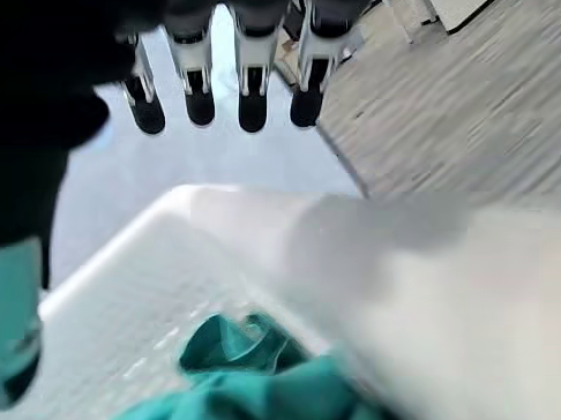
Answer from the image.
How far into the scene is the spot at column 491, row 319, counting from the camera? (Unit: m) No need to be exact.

I'd estimate 0.06 meters.

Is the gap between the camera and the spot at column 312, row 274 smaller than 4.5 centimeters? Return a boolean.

false

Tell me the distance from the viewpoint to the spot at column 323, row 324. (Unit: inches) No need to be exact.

It's about 4 inches away.

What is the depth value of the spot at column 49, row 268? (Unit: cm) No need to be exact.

Maybe 7 centimeters.

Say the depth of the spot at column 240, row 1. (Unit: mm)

I'd say 79 millimeters.

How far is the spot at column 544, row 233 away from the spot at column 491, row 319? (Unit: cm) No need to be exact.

About 2 centimeters, straight-line.

